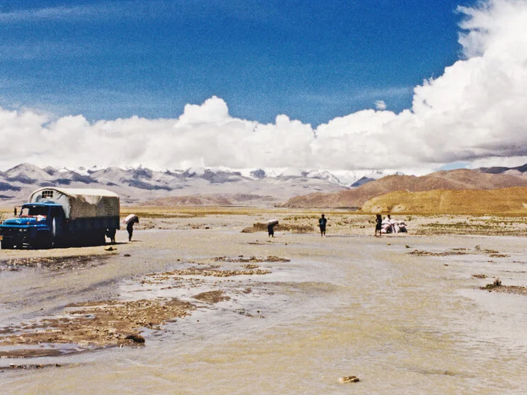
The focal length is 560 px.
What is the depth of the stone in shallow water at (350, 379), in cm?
1000.8
